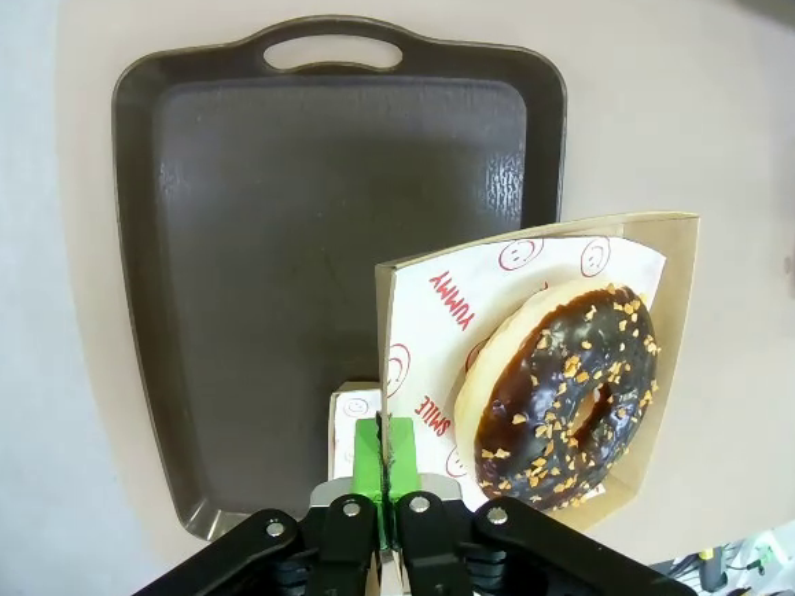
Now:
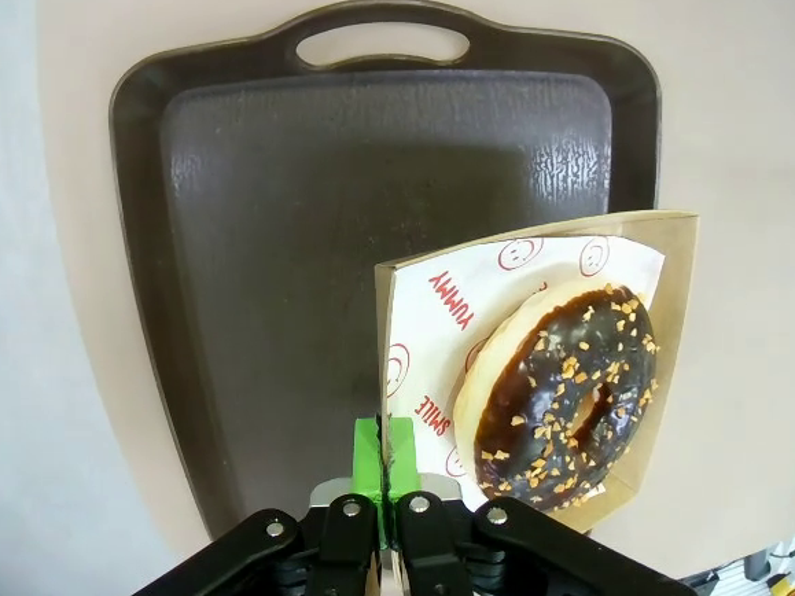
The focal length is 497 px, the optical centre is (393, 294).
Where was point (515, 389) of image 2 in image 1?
moved
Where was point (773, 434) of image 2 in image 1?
[706, 424]
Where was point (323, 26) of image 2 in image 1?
[284, 37]
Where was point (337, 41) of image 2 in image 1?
[297, 51]
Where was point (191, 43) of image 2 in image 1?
[182, 47]
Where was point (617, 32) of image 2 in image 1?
[535, 45]
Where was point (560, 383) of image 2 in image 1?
moved
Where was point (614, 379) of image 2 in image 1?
moved
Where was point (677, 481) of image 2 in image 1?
hidden
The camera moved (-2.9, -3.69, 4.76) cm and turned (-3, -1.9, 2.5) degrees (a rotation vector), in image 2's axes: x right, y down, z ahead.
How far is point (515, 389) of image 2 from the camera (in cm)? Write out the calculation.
Match in image 1: it moved, so can't triangulate
Depth by eye ≈ 14.0 cm
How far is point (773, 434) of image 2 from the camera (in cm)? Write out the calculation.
Match in image 1: (706, 424)
Lens distortion: too large to triangulate
Depth by eye ≈ 33.9 cm
